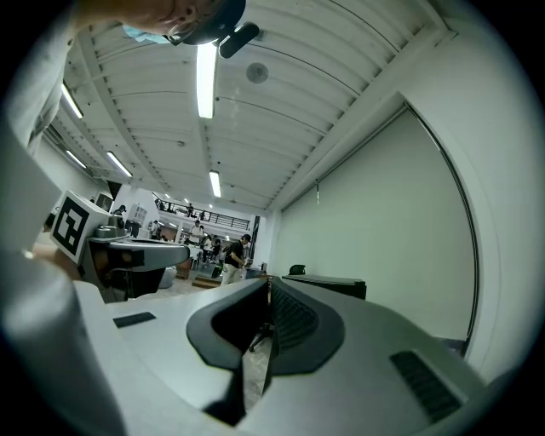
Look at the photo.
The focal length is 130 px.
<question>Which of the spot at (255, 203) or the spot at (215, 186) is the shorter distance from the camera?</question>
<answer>the spot at (215, 186)</answer>
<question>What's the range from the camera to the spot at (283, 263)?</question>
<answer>roughly 2.82 m</answer>
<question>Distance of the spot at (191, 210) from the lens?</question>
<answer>roughly 4.99 m</answer>
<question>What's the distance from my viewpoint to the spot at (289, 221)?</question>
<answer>roughly 3.07 m</answer>
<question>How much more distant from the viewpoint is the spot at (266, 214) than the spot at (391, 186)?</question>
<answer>roughly 3.56 m</answer>
